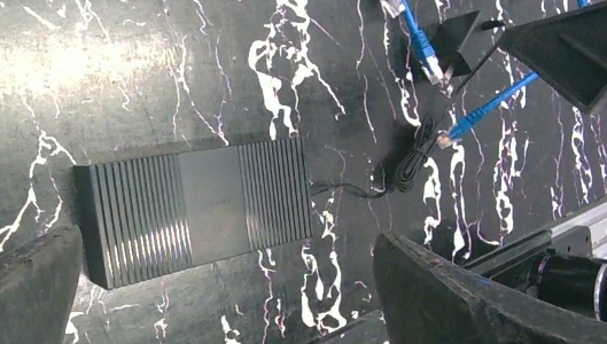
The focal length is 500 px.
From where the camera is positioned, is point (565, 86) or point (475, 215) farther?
point (475, 215)

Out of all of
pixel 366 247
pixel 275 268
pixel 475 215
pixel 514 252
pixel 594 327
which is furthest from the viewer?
pixel 514 252

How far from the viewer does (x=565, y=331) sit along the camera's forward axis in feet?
0.259

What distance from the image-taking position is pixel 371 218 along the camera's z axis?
399mm

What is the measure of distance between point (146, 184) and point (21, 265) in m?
0.157

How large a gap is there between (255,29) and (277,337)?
0.689ft

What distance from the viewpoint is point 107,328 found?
0.267 m

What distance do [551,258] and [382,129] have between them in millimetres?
255

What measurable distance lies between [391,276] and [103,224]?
161 mm

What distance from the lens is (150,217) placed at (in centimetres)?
25.8

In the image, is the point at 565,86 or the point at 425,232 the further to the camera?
the point at 425,232

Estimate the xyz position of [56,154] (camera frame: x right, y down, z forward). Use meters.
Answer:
(-0.132, -0.010, 0.250)

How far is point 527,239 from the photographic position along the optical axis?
1.768ft

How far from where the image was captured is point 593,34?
0.296 metres

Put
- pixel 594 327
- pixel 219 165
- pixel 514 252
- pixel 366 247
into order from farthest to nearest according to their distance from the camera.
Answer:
pixel 514 252, pixel 366 247, pixel 219 165, pixel 594 327

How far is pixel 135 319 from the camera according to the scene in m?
0.278

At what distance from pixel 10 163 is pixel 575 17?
1.043ft

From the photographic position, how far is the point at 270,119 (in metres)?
0.337

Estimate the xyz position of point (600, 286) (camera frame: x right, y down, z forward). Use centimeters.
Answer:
(26.4, 10.3, 48.2)

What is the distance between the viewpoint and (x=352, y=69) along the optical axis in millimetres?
385

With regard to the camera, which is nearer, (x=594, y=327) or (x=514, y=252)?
(x=594, y=327)

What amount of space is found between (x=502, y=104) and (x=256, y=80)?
0.284 metres

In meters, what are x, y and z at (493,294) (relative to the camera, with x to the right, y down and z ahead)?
(0.036, 0.023, 0.099)
